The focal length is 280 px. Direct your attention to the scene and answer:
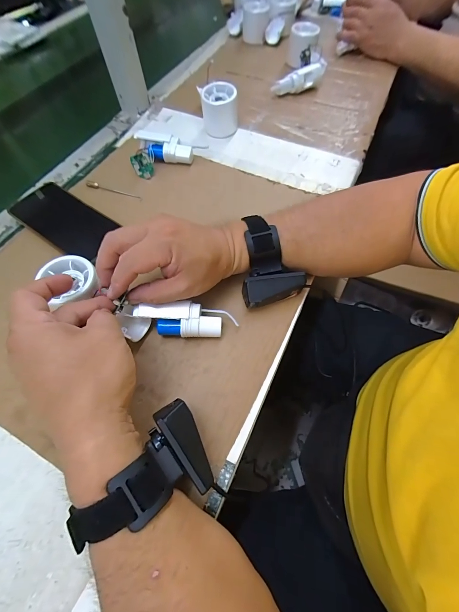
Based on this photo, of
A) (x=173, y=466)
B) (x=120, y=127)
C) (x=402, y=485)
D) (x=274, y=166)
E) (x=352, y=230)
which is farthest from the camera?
(x=120, y=127)

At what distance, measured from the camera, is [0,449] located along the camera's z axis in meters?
0.260

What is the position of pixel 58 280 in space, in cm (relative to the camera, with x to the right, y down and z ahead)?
(-14.8, -2.2, 24.1)

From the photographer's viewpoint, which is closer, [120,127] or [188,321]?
[188,321]

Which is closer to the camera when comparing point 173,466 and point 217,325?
point 173,466

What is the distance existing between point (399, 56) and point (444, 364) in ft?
2.273

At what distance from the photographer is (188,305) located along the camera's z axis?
0.295 metres

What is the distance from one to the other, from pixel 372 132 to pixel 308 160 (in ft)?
0.477

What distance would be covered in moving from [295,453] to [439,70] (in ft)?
3.369

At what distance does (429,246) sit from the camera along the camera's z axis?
0.286 metres

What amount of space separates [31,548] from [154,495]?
14.1 cm

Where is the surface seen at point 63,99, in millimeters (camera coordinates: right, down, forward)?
(-397, -492, 663)

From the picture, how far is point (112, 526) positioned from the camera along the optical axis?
0.556ft

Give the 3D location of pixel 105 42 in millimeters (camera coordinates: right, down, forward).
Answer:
(-198, -421, 444)

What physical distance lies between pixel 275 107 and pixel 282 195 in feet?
0.784

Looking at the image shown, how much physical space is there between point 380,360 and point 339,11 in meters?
0.910

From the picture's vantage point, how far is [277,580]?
0.329 meters

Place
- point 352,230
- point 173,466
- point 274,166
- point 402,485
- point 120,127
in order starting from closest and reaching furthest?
point 173,466 → point 402,485 → point 352,230 → point 274,166 → point 120,127

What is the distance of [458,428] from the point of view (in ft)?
0.683

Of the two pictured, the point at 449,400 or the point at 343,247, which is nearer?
the point at 449,400

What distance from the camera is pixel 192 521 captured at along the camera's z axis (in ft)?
0.644

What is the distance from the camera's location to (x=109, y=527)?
0.170 meters

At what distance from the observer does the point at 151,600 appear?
0.157 meters
